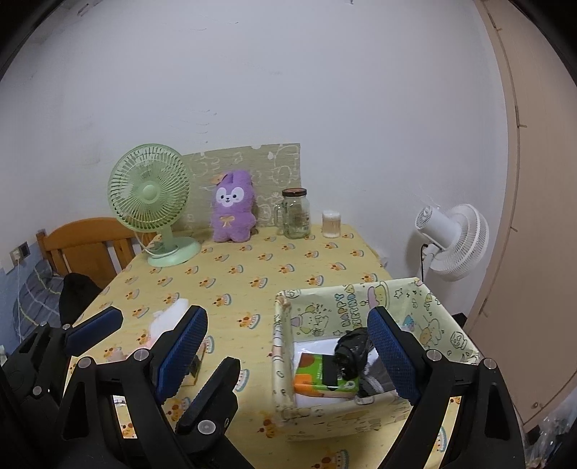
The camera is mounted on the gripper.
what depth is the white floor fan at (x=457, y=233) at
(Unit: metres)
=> 0.584 metres
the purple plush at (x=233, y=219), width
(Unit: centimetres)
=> 12.2 centimetres
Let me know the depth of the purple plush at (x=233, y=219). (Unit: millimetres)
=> 632 millimetres
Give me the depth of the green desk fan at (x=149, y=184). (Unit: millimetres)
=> 412 millimetres
